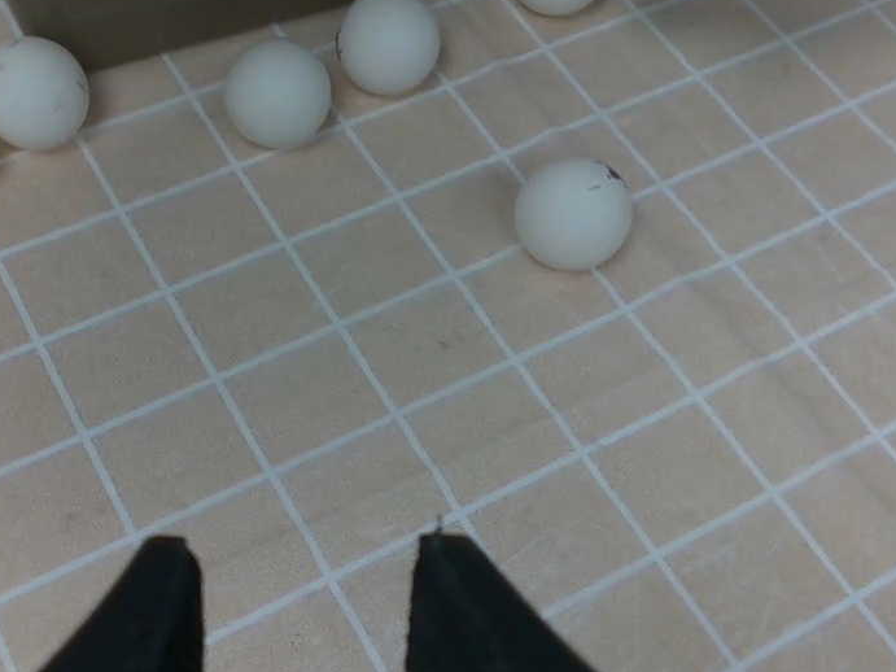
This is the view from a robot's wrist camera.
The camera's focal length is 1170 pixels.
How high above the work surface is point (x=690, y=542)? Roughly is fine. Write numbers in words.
zero millimetres
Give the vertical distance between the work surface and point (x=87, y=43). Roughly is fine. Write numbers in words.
twenty-one millimetres
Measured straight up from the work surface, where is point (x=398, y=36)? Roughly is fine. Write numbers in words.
thirty-three millimetres
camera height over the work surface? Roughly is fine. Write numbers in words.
three hundred forty-five millimetres
